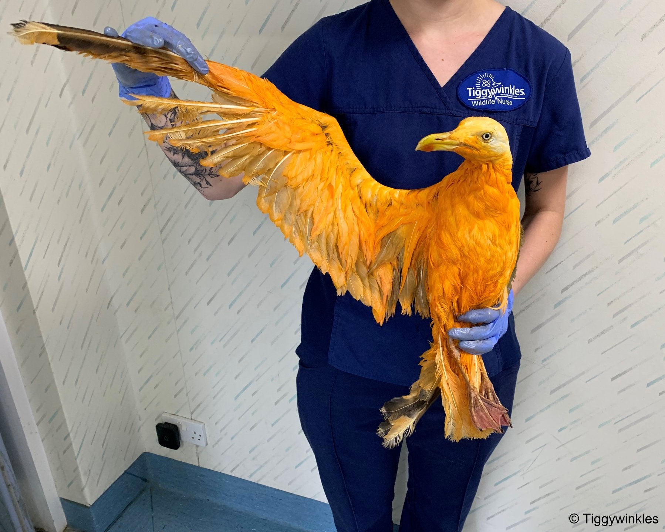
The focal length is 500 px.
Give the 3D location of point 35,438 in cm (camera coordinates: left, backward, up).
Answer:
(83, -139, -48)

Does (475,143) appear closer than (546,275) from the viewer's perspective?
Yes

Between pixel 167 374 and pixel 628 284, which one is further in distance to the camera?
pixel 167 374

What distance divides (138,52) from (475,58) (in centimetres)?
55

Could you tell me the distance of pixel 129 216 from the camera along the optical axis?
1398 millimetres

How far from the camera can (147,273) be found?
1479 mm

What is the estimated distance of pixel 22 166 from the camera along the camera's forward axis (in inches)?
45.6

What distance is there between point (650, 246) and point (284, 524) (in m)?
1.36

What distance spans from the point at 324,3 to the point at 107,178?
28.7 inches

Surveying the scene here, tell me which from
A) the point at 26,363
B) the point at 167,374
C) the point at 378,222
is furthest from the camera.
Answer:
the point at 167,374

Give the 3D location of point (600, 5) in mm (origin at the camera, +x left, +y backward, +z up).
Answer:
(-500, -927, 486)

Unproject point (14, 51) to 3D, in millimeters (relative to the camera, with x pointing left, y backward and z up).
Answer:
(694, -1084, 467)

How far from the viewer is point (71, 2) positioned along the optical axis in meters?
1.16

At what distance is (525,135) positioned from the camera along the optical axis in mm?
879

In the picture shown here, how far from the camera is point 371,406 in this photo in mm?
1013

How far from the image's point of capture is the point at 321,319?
3.34ft

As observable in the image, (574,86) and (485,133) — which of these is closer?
(485,133)

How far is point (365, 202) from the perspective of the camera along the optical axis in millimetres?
765

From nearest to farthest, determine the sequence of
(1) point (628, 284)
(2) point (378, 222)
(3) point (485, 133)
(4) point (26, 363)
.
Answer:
(3) point (485, 133) → (2) point (378, 222) → (1) point (628, 284) → (4) point (26, 363)

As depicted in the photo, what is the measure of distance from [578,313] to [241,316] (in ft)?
2.88

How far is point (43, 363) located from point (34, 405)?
0.45 feet

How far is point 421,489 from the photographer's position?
3.65 ft

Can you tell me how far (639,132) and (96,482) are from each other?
5.64 ft
